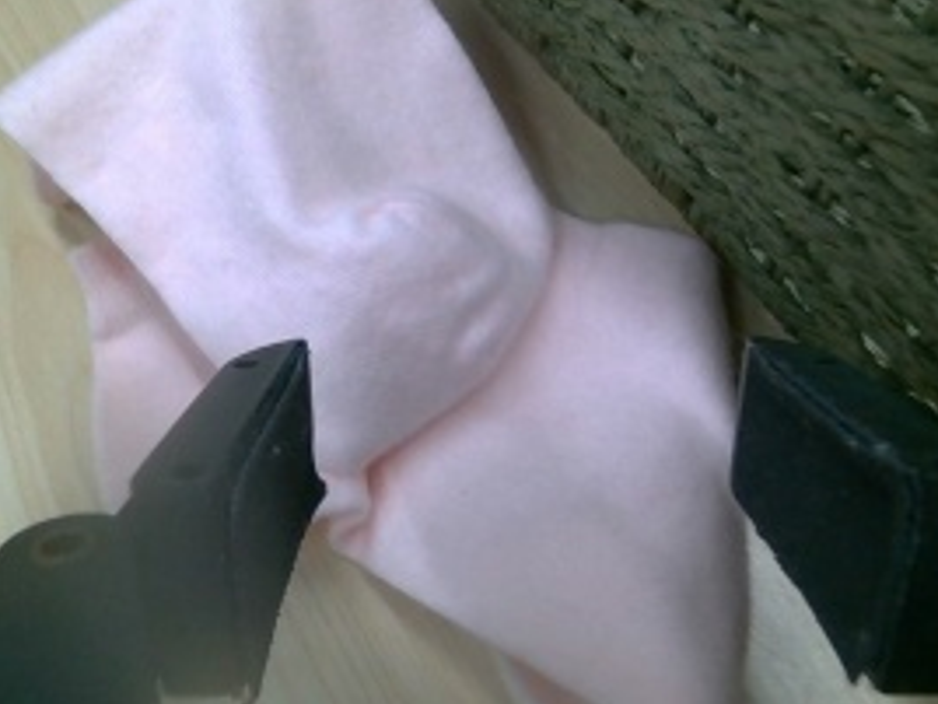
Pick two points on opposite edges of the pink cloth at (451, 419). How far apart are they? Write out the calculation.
Physical span ~ 15.9 cm
Opposite edges: (69, 42), (734, 699)
Apparent span = sqrt((734 - 69)**2 + (699 - 42)**2) = 935 px
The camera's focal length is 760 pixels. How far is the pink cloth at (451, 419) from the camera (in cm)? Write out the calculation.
Distance = focal length * physical span / apparent span = 760 * 15.9 / 935 = 12.9 cm
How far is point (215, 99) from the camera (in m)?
0.132
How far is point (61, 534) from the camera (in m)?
0.067
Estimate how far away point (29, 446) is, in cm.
15.1
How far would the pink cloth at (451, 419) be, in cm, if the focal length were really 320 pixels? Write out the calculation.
Distance = focal length * physical span / apparent span = 320 * 15.9 / 935 = 5.4 cm
